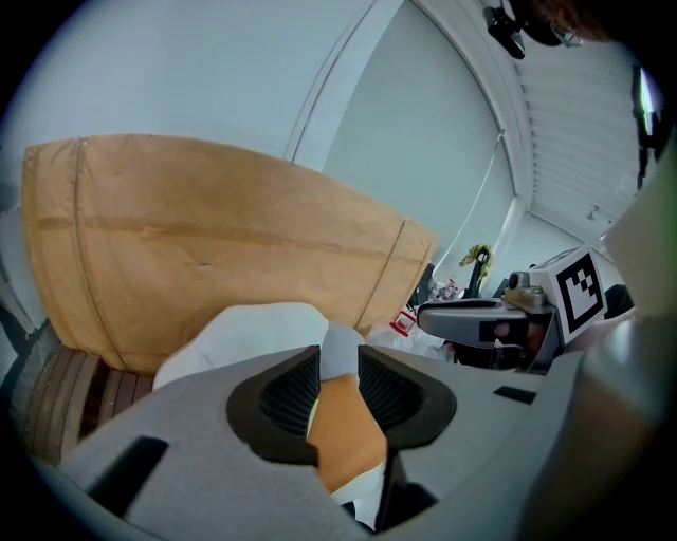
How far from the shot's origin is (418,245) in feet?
2.73

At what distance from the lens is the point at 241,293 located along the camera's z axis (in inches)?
19.78

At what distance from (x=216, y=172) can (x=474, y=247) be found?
78.16 inches

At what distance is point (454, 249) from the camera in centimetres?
163.4

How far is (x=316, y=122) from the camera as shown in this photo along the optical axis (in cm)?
39.0

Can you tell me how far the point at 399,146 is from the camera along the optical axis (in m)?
0.73

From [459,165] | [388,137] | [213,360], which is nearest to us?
[213,360]

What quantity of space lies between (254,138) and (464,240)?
2.20 m

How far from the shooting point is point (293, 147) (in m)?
0.42

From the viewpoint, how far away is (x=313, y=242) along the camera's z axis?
21.29 inches

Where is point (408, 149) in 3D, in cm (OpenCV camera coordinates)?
(41.1, -69.3, 76.3)

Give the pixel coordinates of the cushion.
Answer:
[344, 423]

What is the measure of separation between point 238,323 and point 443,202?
1.55 metres

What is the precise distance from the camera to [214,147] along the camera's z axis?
0.913 ft

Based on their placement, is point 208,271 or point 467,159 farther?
point 467,159

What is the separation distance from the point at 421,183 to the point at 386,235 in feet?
1.98

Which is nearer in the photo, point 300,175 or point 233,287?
point 300,175

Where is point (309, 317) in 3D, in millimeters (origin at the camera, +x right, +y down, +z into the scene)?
(-111, 191, 593)
